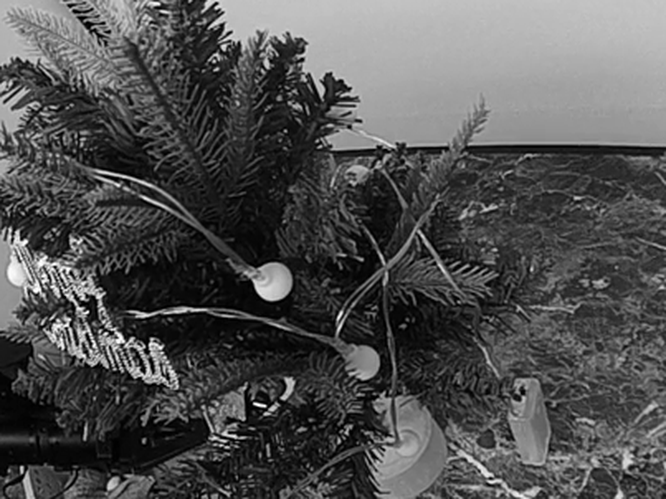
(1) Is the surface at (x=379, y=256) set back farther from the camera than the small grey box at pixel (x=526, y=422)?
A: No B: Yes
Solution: A
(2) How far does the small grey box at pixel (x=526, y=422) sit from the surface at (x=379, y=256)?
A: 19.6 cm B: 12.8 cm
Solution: A
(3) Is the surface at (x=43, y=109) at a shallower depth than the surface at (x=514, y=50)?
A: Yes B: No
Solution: A
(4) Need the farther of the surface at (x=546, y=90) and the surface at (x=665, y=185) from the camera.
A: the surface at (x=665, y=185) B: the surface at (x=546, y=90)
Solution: B
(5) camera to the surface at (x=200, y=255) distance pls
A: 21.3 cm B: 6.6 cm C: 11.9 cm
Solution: A
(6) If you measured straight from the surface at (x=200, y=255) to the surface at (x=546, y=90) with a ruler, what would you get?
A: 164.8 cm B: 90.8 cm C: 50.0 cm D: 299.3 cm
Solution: C
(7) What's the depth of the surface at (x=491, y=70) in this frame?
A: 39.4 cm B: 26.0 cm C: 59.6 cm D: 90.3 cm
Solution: C
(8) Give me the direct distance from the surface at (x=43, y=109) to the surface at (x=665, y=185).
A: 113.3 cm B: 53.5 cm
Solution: B
